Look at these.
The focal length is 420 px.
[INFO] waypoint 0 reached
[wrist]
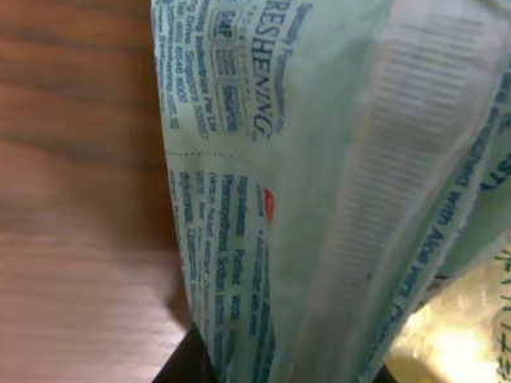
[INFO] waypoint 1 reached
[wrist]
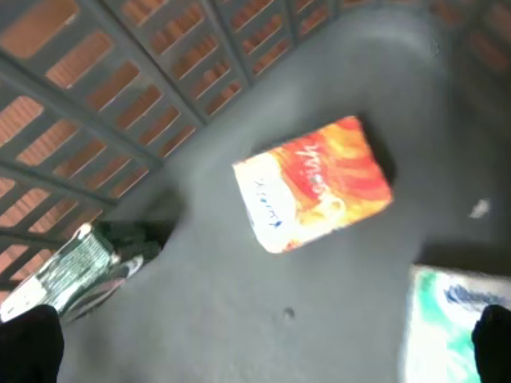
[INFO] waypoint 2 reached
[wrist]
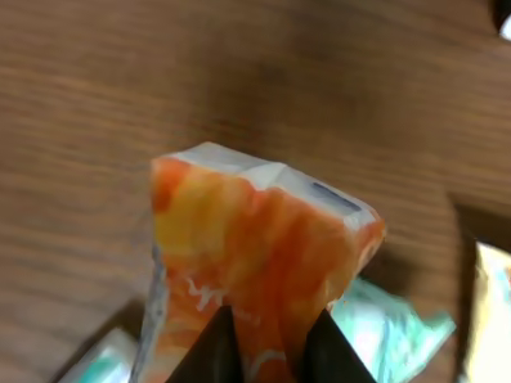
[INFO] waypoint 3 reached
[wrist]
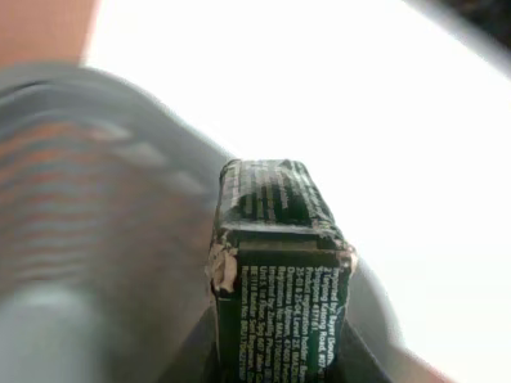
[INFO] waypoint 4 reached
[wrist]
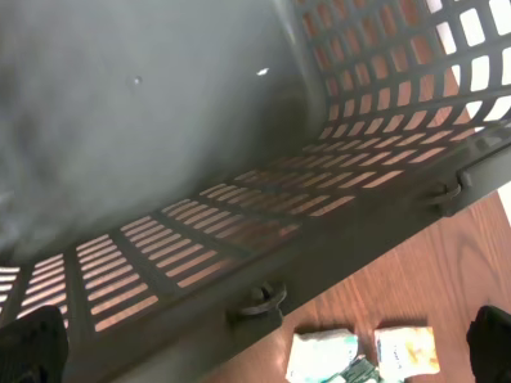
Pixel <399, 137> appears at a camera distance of 32 cm.
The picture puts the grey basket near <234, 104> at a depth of 41 cm.
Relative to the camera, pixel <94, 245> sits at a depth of 33 cm.
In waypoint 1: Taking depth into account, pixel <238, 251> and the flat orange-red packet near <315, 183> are 6 cm apart.
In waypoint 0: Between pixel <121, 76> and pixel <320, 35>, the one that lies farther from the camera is pixel <121, 76>.
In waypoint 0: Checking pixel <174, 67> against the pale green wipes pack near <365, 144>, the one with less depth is the pale green wipes pack near <365, 144>.
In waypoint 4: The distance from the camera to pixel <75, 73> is 36 cm.
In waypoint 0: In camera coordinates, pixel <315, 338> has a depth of 6 cm.
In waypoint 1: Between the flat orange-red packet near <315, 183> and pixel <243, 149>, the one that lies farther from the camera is pixel <243, 149>.
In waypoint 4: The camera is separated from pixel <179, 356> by 14 cm.
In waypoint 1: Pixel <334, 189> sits 22 cm from the camera.
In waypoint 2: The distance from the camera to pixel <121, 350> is 17 cm.
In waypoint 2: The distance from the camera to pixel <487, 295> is 18 cm.
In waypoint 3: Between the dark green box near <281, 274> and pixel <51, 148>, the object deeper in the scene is pixel <51, 148>.
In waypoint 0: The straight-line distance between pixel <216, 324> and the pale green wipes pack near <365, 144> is 4 cm.
